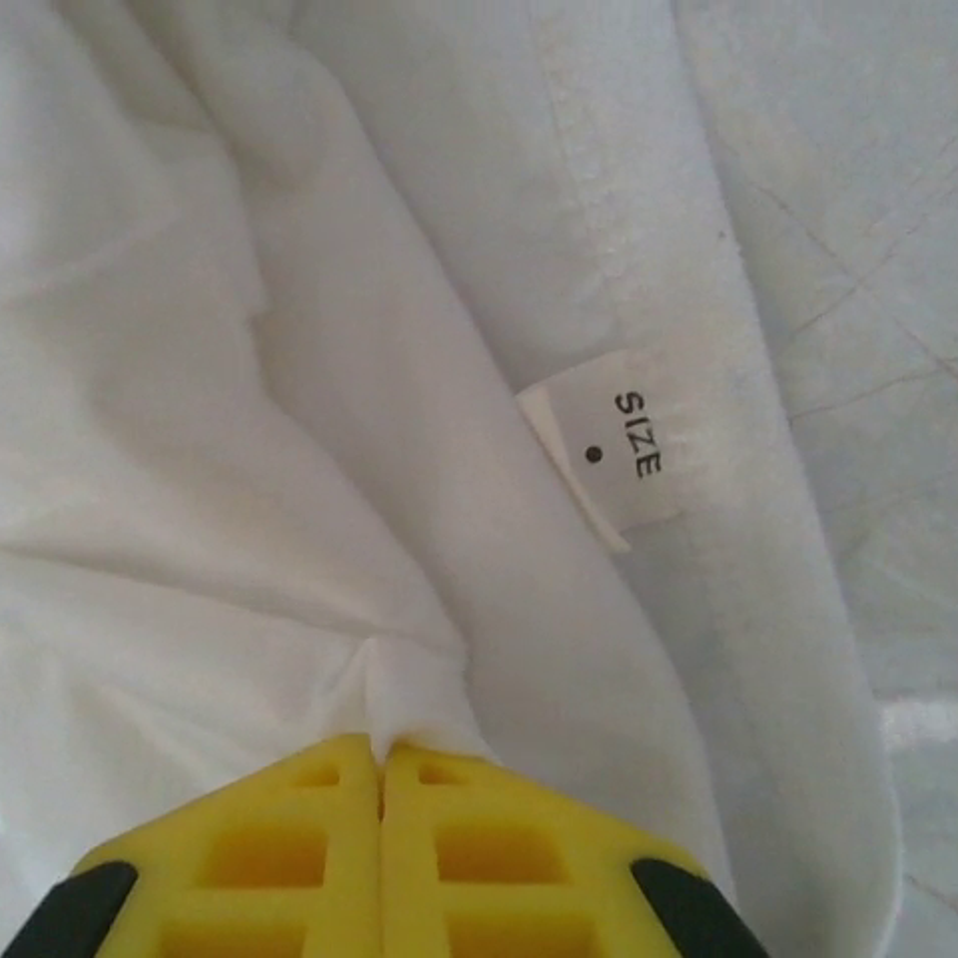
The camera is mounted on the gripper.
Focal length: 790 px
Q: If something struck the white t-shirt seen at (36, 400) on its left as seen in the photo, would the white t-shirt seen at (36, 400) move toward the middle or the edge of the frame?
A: the middle
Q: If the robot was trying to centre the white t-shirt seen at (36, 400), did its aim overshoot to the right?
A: yes
